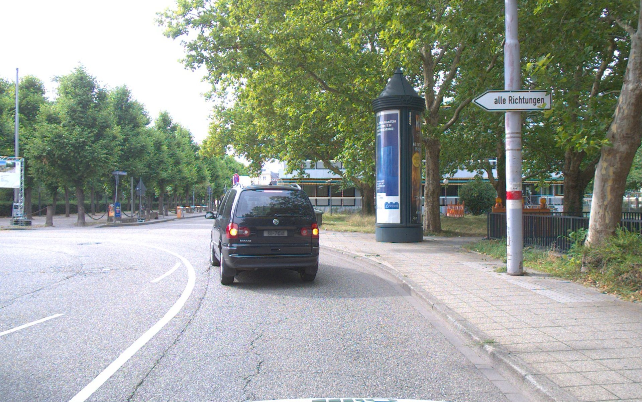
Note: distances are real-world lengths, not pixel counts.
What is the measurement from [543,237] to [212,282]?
9.01m

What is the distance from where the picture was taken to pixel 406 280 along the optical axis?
31.0 ft

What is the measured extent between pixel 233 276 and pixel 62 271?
205 inches

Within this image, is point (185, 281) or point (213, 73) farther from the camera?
point (213, 73)

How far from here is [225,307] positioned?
7712 millimetres

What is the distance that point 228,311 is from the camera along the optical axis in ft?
24.1

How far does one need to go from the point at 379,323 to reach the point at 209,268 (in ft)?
20.2

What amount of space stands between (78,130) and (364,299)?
29787mm

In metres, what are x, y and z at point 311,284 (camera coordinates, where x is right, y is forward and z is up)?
(-0.27, 9.71, -1.49)

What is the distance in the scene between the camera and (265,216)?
8.96m

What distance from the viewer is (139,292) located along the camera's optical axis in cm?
889

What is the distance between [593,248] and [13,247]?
18420mm

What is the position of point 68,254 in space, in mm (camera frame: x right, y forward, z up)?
(-7350, 15358, -1532)

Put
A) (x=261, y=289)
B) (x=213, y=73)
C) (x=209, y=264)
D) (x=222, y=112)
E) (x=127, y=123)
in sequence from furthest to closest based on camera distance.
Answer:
(x=127, y=123)
(x=222, y=112)
(x=213, y=73)
(x=209, y=264)
(x=261, y=289)

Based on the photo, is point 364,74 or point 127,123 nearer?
point 364,74

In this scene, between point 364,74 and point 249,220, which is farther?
point 364,74

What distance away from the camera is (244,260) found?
873 cm

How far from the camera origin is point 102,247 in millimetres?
17674

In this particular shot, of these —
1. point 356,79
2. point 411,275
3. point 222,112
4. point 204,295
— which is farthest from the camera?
point 222,112

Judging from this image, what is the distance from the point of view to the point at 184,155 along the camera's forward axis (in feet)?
187

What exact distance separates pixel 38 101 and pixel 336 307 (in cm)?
4158

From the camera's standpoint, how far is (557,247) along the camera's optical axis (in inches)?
448

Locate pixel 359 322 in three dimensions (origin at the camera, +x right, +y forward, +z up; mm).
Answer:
(413, 6722, -1481)
